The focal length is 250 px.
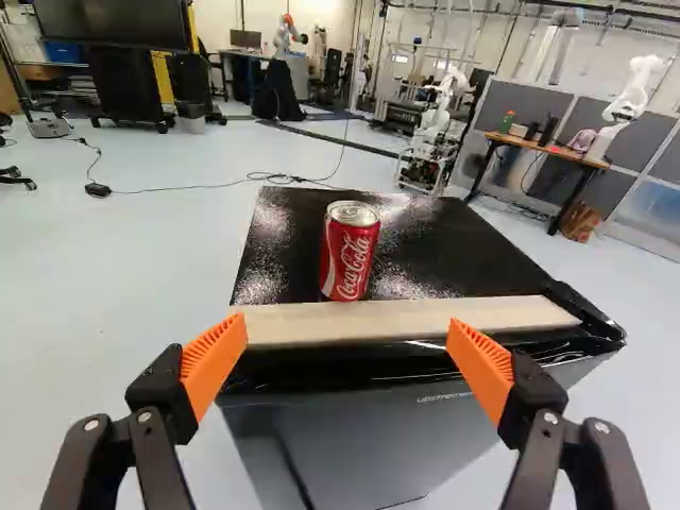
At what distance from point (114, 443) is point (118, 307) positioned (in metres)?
1.41

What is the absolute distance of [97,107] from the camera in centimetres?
365.2

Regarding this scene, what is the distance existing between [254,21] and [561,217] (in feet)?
23.87

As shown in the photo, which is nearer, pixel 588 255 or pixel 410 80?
pixel 588 255

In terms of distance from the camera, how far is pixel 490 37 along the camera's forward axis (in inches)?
228.68

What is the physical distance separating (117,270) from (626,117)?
3.35 m

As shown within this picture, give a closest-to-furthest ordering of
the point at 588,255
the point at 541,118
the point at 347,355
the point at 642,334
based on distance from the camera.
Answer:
the point at 347,355 < the point at 642,334 < the point at 588,255 < the point at 541,118

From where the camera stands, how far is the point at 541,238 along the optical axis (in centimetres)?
245.9

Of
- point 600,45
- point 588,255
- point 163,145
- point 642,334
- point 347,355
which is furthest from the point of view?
point 600,45

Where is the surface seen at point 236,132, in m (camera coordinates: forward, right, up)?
(3.891, -1.760, 2.078)

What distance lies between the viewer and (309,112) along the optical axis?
6.13 metres

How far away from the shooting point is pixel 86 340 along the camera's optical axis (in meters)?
0.98

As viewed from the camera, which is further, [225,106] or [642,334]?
[225,106]

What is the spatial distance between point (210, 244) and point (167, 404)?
5.582ft

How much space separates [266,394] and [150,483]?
170 mm

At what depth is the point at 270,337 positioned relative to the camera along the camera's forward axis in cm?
25.8

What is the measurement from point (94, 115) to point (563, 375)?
16.611 ft

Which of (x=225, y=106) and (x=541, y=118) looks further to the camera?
(x=225, y=106)

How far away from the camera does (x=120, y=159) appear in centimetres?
247.8

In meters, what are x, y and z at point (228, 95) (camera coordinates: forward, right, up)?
(6.156, -2.981, 4.214)

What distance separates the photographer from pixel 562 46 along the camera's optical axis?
2.60 metres

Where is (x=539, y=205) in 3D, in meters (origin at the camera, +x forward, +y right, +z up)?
(2.973, 2.212, 0.725)

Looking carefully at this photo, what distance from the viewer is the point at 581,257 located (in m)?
2.27
